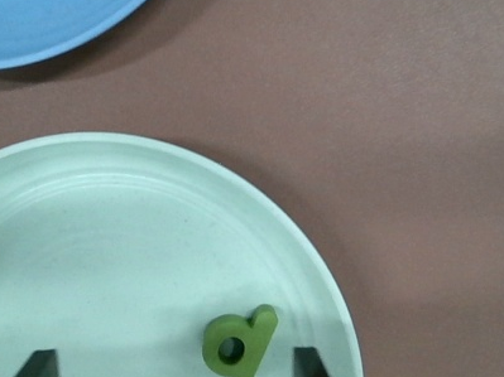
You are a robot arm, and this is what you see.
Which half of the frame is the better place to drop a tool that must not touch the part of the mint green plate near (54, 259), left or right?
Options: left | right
right
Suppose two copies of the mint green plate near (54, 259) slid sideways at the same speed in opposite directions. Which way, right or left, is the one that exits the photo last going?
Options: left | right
right
